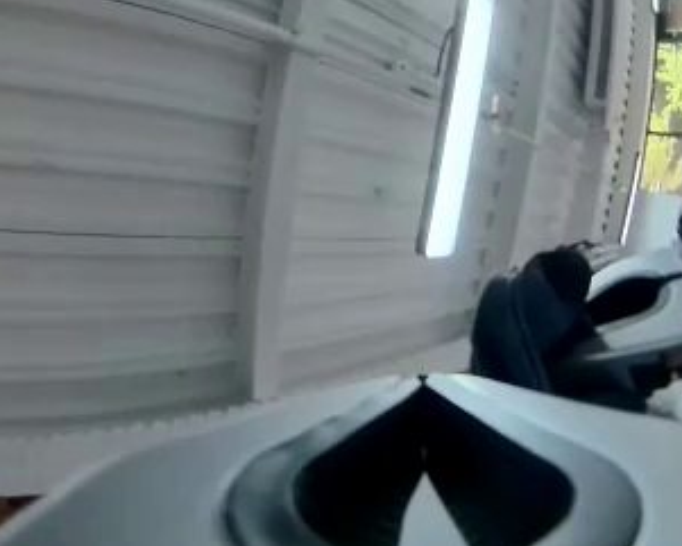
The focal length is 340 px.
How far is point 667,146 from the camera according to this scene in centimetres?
309.8

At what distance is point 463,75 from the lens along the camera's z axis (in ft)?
3.27

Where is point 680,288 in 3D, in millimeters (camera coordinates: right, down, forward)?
(165, 15, 121)

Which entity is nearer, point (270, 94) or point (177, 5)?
point (177, 5)

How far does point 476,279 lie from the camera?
7.053 ft

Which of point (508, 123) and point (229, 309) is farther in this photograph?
point (508, 123)

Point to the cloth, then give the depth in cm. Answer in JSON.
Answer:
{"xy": [529, 318], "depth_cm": 13.3}

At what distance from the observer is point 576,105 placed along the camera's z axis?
2235 mm

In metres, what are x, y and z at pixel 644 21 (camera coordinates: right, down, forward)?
(3.837, -3.157, 2.577)

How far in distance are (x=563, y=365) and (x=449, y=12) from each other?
1795 millimetres

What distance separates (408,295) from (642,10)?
495.0 cm

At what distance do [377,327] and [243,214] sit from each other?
2.886 ft

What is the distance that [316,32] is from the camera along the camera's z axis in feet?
2.93

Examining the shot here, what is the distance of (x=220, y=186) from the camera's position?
3.654ft

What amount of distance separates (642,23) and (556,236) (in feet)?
11.27

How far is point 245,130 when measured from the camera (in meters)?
1.09

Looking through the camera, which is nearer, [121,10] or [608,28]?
[121,10]

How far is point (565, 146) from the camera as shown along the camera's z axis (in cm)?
229.7
